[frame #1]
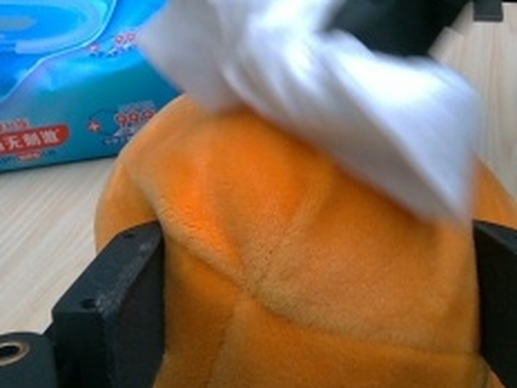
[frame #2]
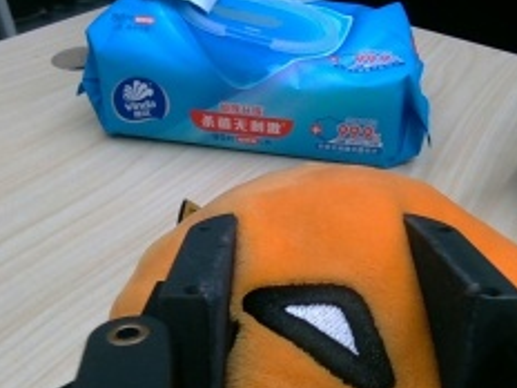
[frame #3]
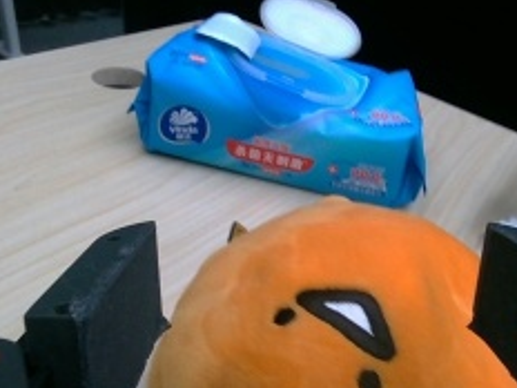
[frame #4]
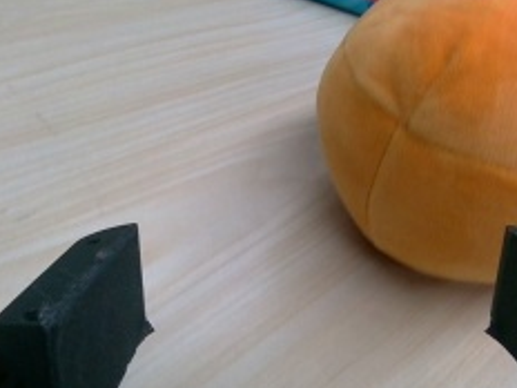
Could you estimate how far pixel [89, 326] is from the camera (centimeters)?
Approximately 7 cm.
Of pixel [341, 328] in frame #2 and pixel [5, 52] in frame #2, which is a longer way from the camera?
The more distant is pixel [5, 52] in frame #2.
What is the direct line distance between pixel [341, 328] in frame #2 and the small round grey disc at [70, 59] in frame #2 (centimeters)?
Just about 40 cm.
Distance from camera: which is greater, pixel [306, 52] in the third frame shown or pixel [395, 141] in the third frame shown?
I'd go with pixel [306, 52] in the third frame shown.
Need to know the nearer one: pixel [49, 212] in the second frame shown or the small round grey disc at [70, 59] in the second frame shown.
Pixel [49, 212] in the second frame shown is nearer the lens.
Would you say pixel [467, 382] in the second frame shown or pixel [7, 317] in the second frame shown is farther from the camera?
That would be pixel [7, 317] in the second frame shown.
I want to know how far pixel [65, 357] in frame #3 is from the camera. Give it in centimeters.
Looks like 7 cm.
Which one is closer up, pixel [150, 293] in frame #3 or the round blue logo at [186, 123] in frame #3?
It looks like pixel [150, 293] in frame #3 is nearer.
